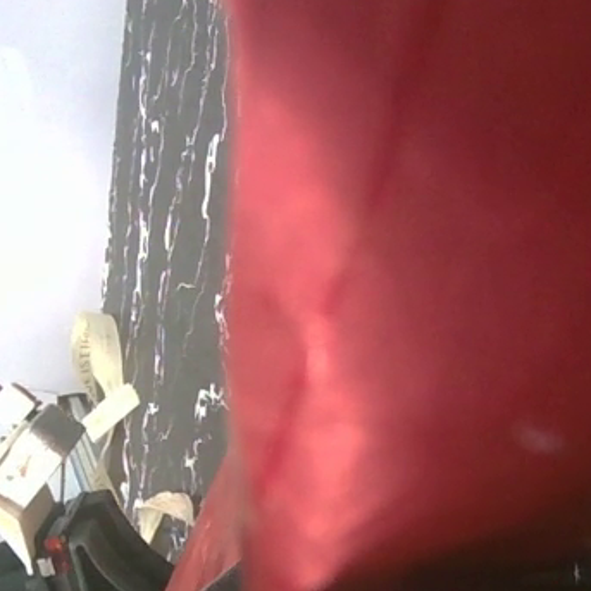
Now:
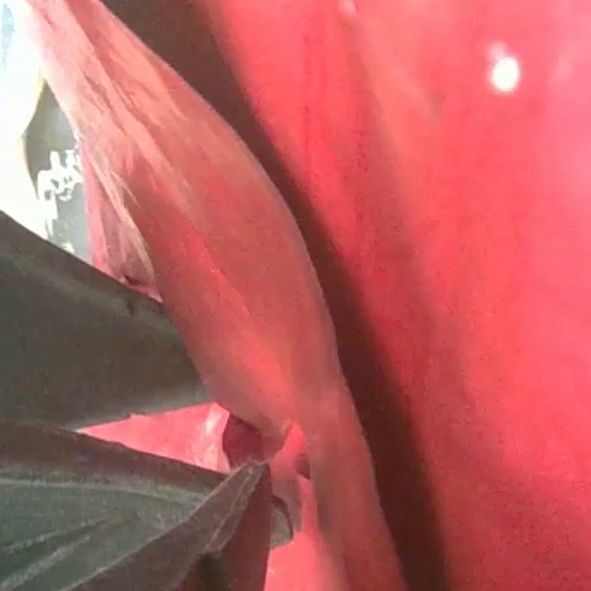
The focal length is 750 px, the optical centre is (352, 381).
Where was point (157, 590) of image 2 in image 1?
on the gripper
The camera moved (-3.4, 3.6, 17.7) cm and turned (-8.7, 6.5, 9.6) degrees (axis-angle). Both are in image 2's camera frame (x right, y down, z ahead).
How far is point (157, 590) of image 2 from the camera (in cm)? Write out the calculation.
Match in image 1: it moves with the camera, so can't triangulate
Depth by eye: about 8.9 cm
